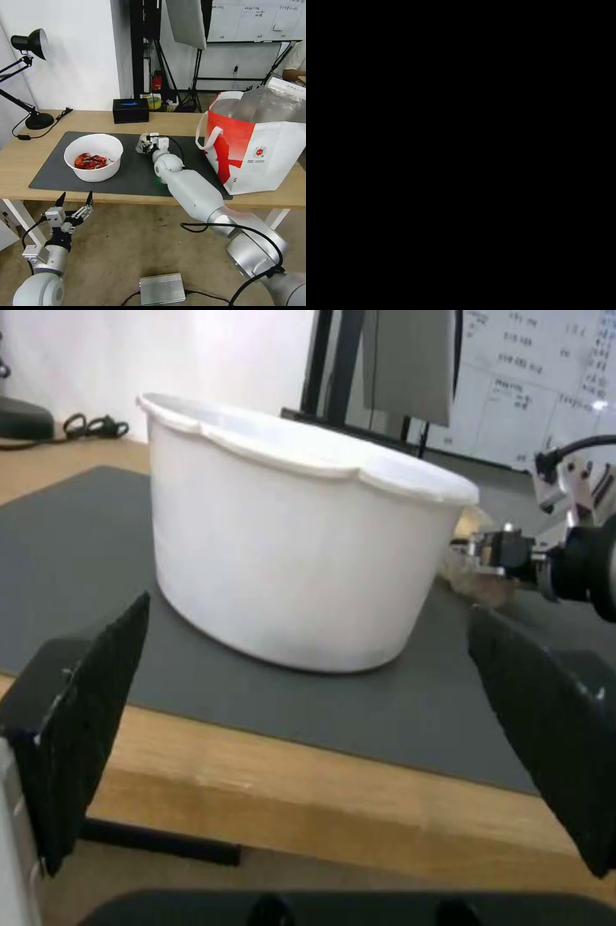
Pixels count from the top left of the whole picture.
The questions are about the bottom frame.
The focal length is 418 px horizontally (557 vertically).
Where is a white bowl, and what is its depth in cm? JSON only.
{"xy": [291, 542], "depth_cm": 21.0}
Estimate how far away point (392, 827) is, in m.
0.194
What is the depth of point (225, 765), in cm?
19.5
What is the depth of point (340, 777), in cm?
20.2
